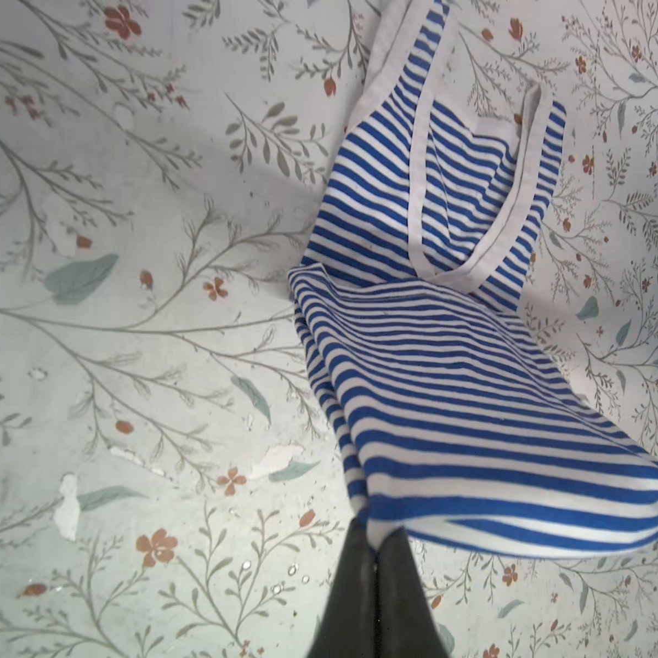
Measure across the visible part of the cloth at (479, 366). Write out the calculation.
Real span ≈ 26.1 cm
Opposite edges: (373, 71), (548, 557)
Span in the image = √((548 − 373)² + (557 − 71)²) = 517 px
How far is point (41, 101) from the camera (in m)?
0.169
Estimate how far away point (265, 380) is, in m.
0.217
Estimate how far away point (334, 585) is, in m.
0.070
